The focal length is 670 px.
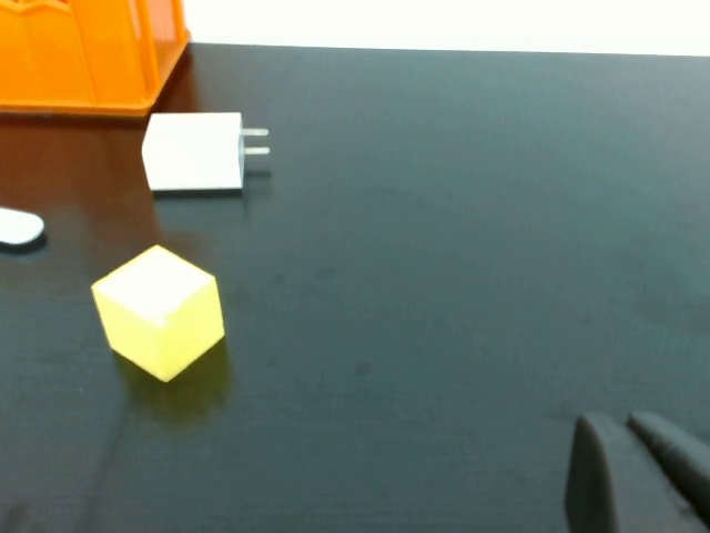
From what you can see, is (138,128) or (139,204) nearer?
(139,204)

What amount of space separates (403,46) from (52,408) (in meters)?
0.42

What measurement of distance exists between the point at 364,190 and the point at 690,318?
0.18m

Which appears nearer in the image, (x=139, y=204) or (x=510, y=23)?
(x=139, y=204)

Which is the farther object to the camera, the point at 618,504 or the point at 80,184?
the point at 80,184

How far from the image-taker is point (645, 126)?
0.47 metres

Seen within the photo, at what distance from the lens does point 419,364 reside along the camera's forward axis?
0.969 ft

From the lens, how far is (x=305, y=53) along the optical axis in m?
0.54

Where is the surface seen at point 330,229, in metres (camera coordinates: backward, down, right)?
(-0.368, -0.028, -0.013)

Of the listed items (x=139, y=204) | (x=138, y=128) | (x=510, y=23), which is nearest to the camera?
(x=139, y=204)

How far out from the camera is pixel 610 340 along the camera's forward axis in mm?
311

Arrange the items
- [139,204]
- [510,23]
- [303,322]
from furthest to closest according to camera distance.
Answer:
[510,23] → [139,204] → [303,322]

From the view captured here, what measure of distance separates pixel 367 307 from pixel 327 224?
68mm

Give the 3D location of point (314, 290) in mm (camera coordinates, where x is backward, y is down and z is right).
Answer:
(-330, 5, -19)

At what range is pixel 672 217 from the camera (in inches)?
15.22

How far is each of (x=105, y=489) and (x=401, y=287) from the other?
16.1 cm

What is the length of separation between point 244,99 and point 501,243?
0.730 ft

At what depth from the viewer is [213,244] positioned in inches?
13.93

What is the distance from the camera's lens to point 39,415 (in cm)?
26.9

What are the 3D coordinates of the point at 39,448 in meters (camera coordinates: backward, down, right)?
(-0.258, 0.063, -0.119)

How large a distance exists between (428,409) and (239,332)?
93mm

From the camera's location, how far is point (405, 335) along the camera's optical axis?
30.8cm

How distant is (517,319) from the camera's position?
319mm
